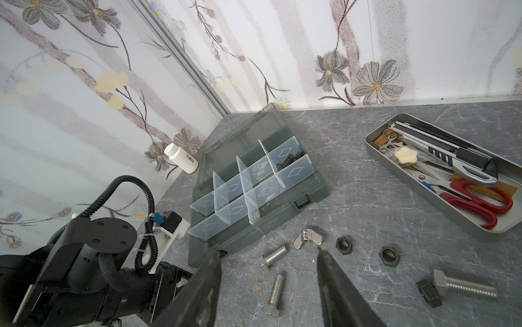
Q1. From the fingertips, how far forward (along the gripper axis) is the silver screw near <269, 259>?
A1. 0.144 metres

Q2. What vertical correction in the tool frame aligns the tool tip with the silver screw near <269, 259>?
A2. 0.198 metres down

